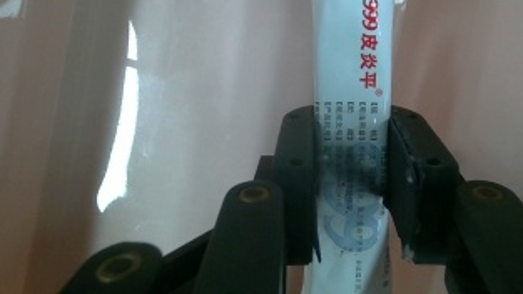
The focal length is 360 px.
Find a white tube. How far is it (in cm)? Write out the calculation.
Location: (355, 121)
Endpoints: (315, 113), (390, 114)
Size in pixels = √((390 - 315)² + (114 - 113)²) = 75 px
True size ≈ 1.9 cm
Distance = focal length · true size / size in pixels = 360 · 1.9 / 75 = 9.1 cm
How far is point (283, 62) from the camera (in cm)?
17.1
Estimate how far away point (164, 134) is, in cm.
16.1
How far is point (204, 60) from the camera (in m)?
0.162
